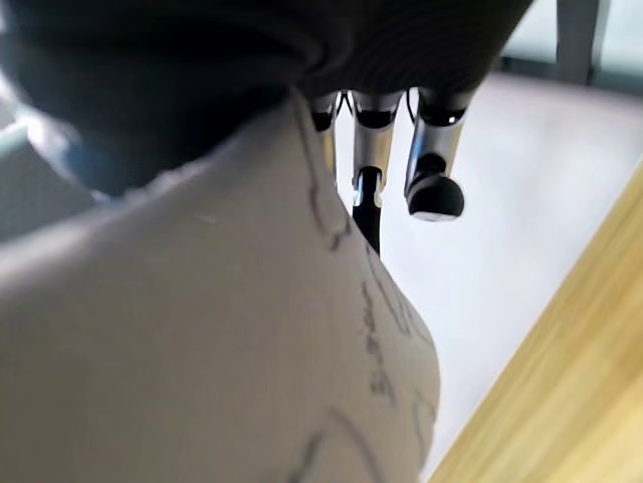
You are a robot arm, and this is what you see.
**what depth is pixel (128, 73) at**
4.2 cm.

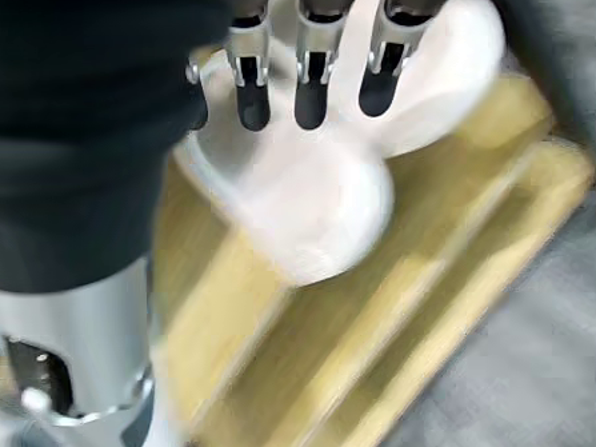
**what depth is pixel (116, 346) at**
6.6 cm.

